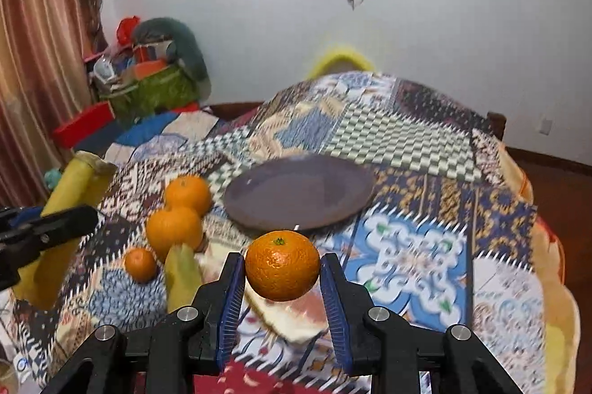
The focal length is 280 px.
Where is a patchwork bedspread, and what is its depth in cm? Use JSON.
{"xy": [450, 242], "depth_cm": 25.7}
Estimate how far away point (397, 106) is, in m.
0.535
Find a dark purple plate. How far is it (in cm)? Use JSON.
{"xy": [306, 192], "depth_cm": 36.0}
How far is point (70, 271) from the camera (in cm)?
27.1
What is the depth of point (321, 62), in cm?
135.9
